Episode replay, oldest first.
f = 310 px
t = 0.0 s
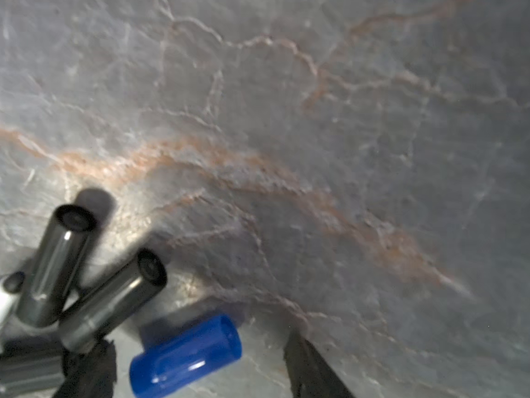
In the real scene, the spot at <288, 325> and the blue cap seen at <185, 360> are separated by 33mm, point to point.
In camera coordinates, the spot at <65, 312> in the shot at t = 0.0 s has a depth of 88mm.
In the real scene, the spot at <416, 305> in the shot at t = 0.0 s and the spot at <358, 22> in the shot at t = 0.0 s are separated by 74mm, point to point.
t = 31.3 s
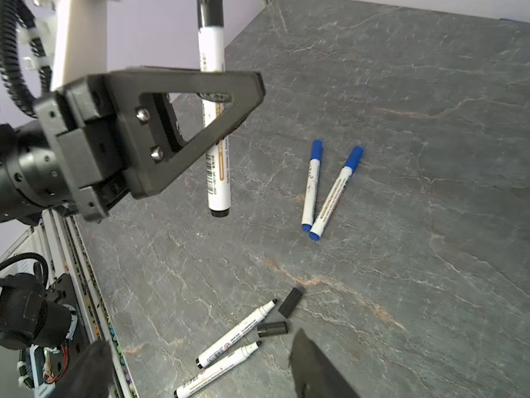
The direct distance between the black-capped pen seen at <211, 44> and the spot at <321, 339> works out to 325mm.
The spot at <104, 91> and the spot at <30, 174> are 72mm apart.
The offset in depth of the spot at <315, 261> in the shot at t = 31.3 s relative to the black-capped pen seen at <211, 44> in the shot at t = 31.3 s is 262mm.
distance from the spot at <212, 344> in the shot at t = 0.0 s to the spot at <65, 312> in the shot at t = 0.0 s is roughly 46mm
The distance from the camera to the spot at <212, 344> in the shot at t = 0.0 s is 91mm.
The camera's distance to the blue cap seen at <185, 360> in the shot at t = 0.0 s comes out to 91mm.
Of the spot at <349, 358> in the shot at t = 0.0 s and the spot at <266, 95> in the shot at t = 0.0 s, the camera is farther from the spot at <349, 358> in the shot at t = 0.0 s.
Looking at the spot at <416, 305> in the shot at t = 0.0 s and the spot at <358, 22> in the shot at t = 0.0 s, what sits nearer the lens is the spot at <358, 22> in the shot at t = 0.0 s.
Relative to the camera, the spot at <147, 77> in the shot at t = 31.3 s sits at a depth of 150mm.
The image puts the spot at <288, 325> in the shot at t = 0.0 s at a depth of 102mm.
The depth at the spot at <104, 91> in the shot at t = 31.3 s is 144mm.
